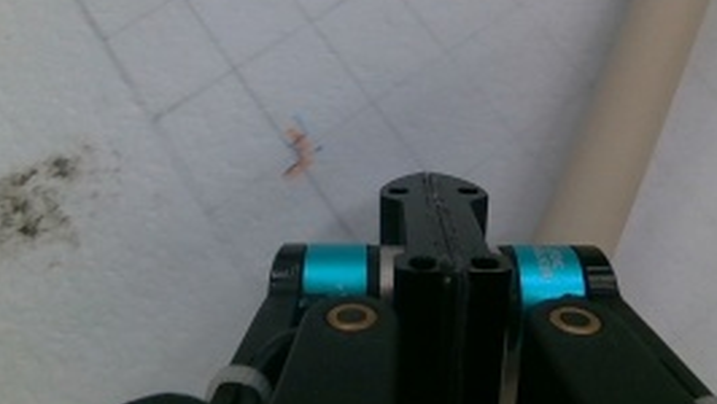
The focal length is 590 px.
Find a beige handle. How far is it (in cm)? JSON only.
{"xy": [588, 211], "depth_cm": 9.8}
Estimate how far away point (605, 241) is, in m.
0.10
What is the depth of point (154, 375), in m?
0.11
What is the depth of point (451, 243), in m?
0.08
